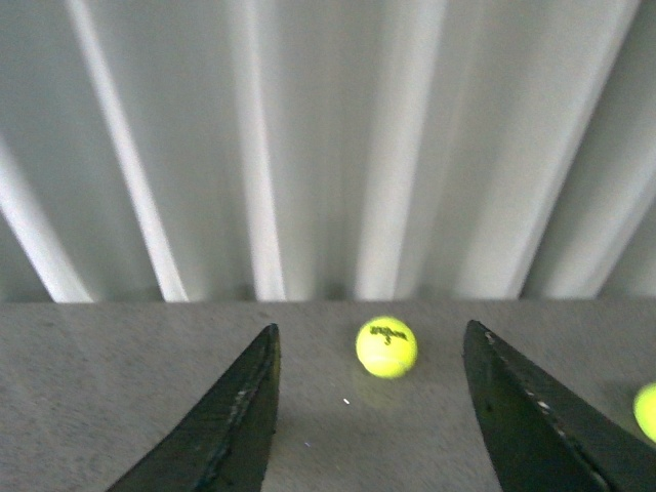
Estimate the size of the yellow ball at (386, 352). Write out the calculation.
True size ≈ 6.9 cm
Edges: (386, 317), (386, 377)
Apparent size = 377 - 317 = 60 px
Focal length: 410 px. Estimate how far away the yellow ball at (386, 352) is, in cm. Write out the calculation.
Distance = focal length × true size / apparent size = 410 × 6.9 / 60 = 47.1 cm
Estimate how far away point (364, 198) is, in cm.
50.0
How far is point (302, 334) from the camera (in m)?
0.54
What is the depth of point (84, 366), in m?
0.48
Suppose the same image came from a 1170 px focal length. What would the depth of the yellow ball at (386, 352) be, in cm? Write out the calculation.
Distance = focal length × true size / apparent size = 1170 × 6.9 / 60 = 134.6 cm
